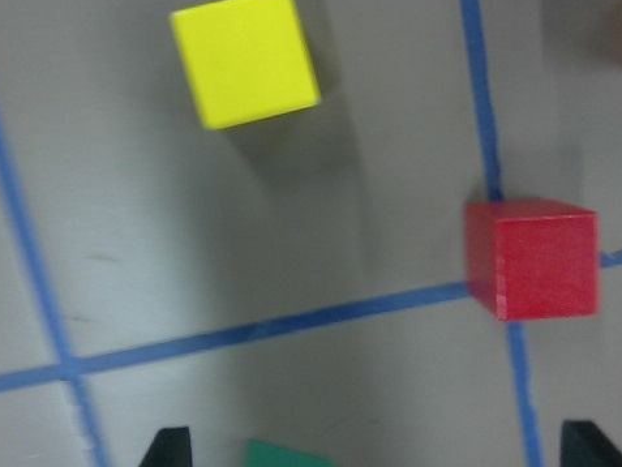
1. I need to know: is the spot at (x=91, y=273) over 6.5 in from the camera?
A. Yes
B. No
A
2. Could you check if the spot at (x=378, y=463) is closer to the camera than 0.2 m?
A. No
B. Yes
A
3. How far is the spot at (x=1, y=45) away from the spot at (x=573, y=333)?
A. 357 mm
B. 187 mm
A
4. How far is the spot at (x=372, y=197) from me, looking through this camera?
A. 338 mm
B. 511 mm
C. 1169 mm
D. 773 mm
A
